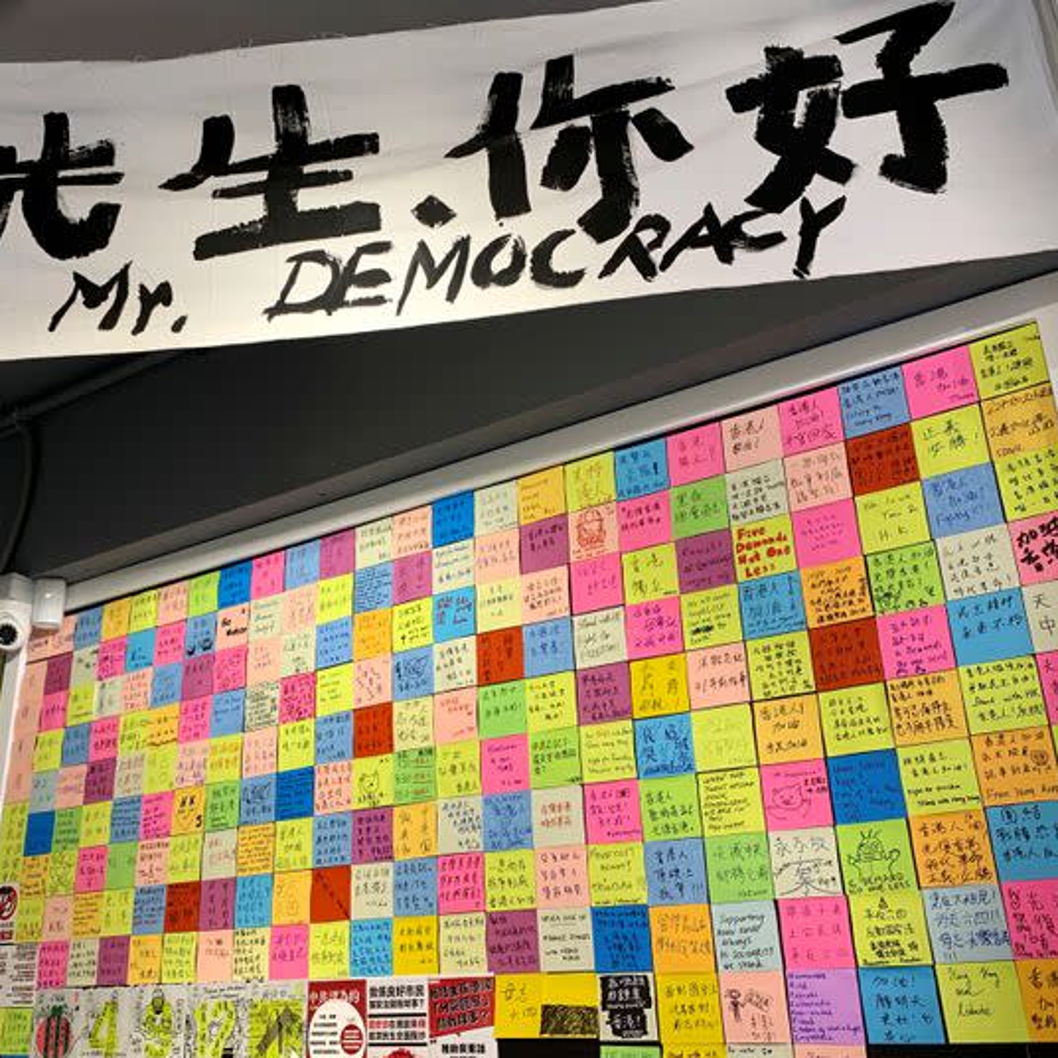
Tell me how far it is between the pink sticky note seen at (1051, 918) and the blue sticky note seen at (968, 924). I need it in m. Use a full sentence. As the crow flies, the pink sticky note seen at (1051, 918) to the blue sticky note seen at (968, 924) is 0.07m.
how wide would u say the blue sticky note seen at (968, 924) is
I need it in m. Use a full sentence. Edge to edge, the blue sticky note seen at (968, 924) spans 0.08m.
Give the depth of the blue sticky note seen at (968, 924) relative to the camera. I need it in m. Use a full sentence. From the viewpoint of this photo, the blue sticky note seen at (968, 924) is 1.61m away.
